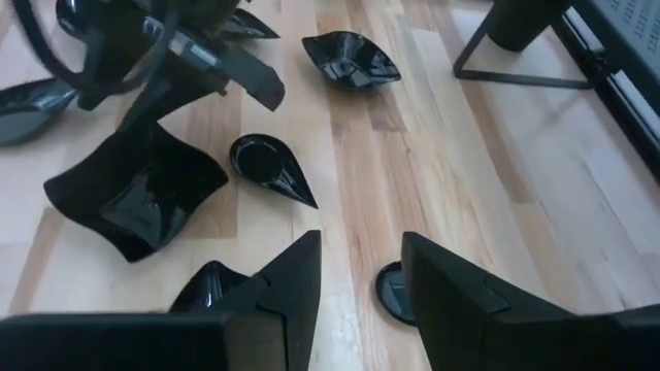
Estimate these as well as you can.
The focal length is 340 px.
The squarish plate at column 135, row 196 lies to the gripper's left.
For the fingertips to be even with the teardrop plate at column 270, row 164, the arm must advance 17 cm.
To bring the tool in line with the teardrop plate at column 270, row 164, nudge it left.
